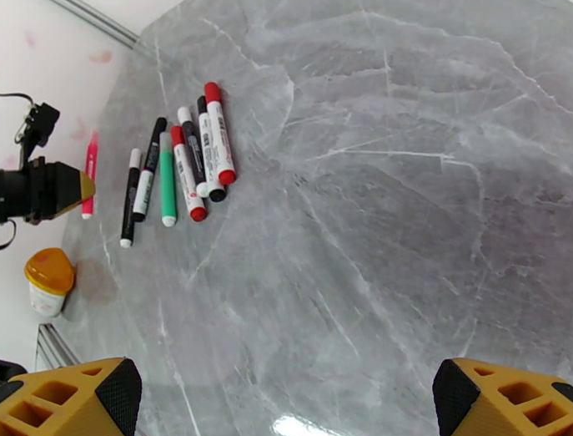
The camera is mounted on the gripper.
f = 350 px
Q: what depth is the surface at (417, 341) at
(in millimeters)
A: 189
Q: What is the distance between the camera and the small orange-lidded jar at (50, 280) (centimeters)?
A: 47.7
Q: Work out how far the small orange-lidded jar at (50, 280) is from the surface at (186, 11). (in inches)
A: 21.6
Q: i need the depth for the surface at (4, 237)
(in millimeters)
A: 563
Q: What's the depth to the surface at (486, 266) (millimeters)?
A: 177
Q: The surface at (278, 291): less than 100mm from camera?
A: no
